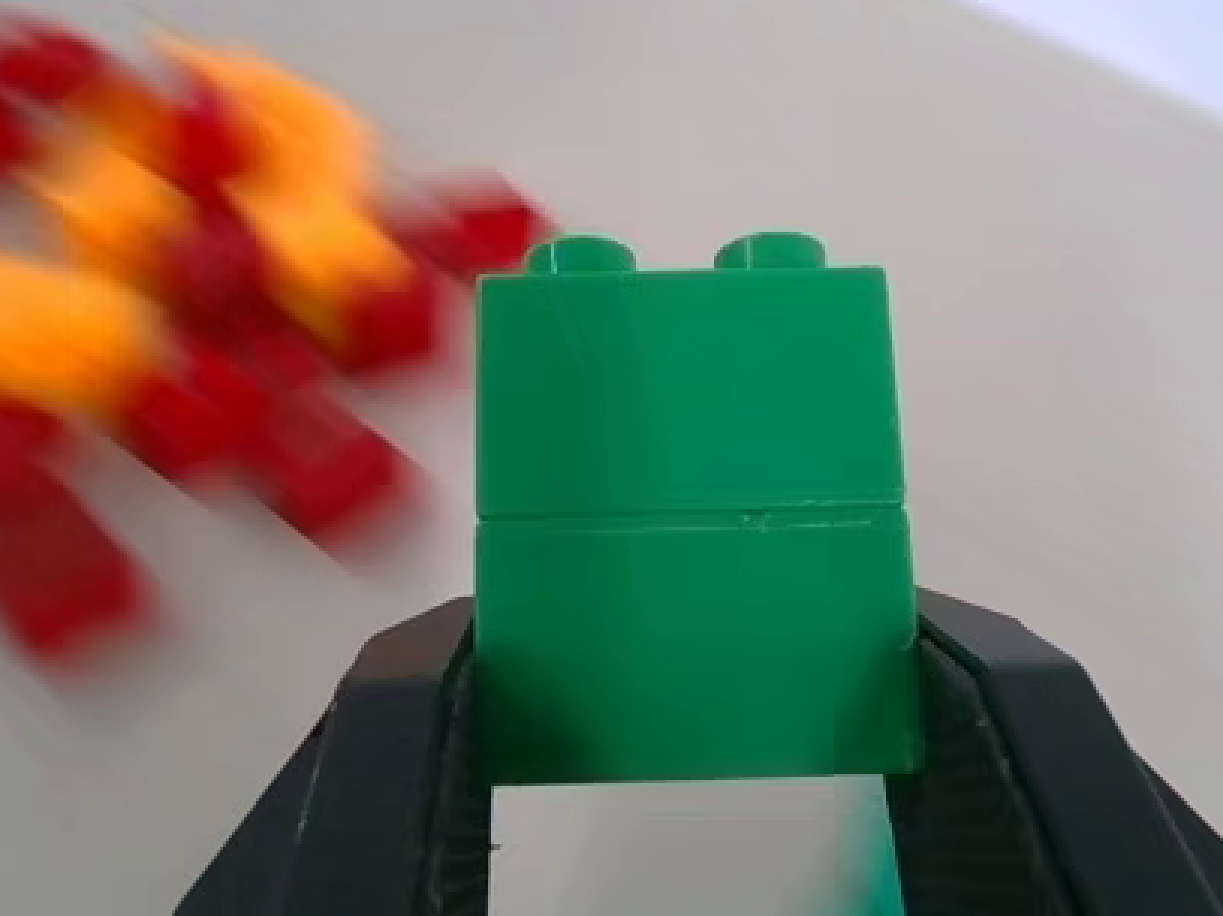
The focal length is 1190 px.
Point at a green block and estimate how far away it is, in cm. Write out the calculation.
Location: (691, 531)
Opposite edges: (477, 653), (910, 640)
Apparent size = sqrt((910 - 477)^2 + (653 - 640)^2) = 433 px
True size: about 3.2 cm
Distance from the camera = focal length * true size / apparent size = 1190 * 3.2 / 433 = 8.8 cm
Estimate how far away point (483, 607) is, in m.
0.088
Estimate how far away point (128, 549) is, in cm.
28.4
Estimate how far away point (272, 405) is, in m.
0.330
